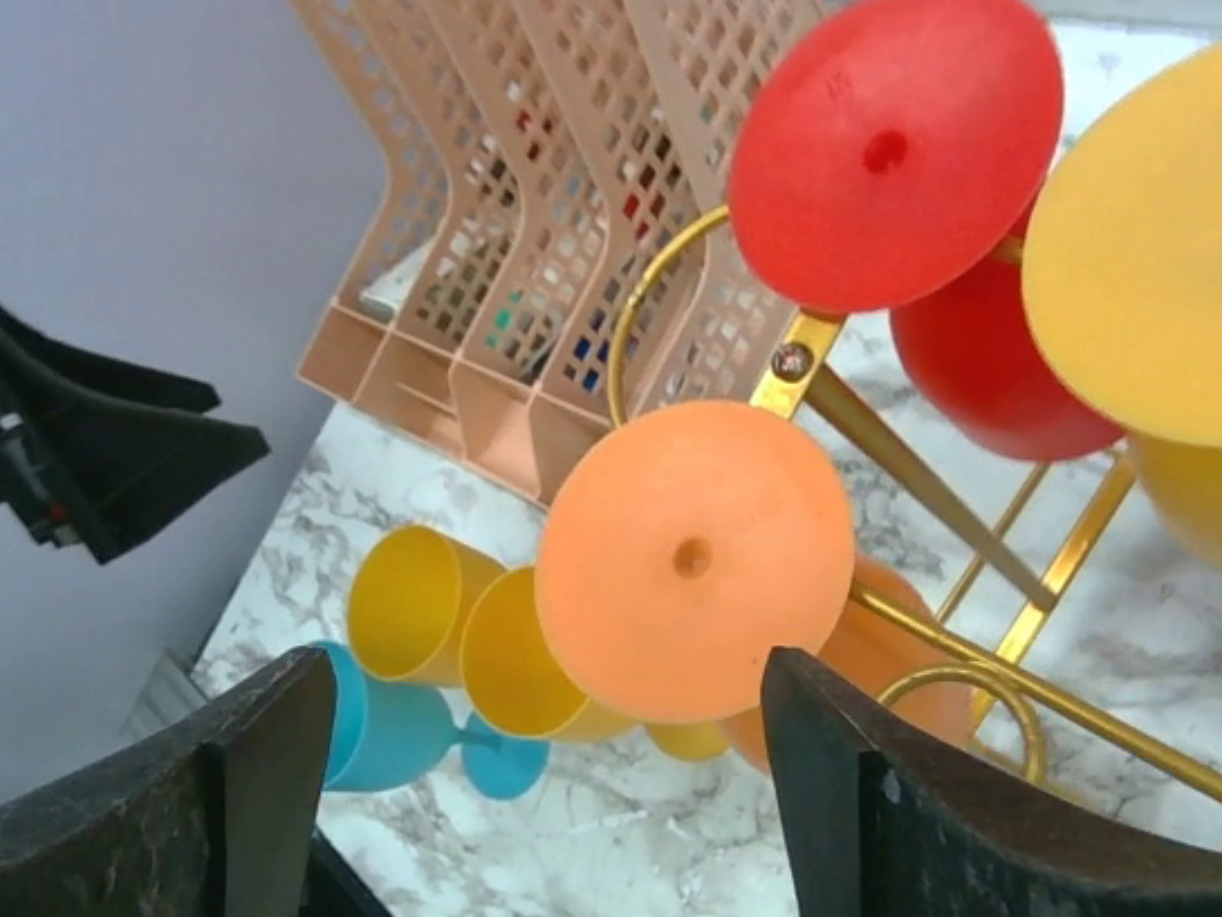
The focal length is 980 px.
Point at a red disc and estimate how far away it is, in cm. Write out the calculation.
Pixel: (900, 128)
Opposite edges: (734, 156), (1050, 156)
Size in the image = 1050 − 734 = 316 px
Physical size ≈ 7.1 cm
Distance = focal length × physical size ÷ size in the image = 980 × 7.1 ÷ 316 = 22.0 cm
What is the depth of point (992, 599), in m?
0.505
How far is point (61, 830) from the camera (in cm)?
8.0
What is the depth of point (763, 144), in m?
0.228
